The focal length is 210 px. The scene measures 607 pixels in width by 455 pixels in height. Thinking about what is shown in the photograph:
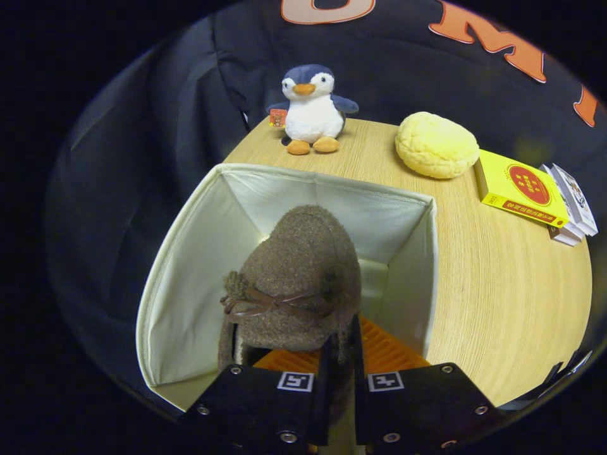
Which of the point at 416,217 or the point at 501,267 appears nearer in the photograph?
the point at 416,217

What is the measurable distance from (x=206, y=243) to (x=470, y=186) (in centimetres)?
47.1

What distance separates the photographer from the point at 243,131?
731 mm

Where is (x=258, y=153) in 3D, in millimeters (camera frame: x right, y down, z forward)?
(-111, -198, 454)

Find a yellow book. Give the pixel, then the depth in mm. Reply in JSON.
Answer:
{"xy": [519, 189], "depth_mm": 245}

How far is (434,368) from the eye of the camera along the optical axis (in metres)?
0.05

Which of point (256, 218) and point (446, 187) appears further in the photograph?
point (446, 187)

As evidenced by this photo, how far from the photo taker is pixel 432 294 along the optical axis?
100 millimetres

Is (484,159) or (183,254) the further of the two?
(484,159)

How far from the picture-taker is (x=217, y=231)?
0.20m

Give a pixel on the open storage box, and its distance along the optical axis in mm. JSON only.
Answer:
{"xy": [188, 265], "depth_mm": 171}

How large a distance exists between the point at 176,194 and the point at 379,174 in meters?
0.72

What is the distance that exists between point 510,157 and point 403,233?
61.6cm

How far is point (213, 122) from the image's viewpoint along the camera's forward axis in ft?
2.09

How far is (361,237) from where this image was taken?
212 millimetres

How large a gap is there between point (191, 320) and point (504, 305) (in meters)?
0.45

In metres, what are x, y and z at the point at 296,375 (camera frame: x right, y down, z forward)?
(-0.007, 0.066, 0.062)

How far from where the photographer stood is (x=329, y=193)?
0.539 ft

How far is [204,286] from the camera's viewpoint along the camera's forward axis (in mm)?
193

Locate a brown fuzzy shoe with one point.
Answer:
(305,277)
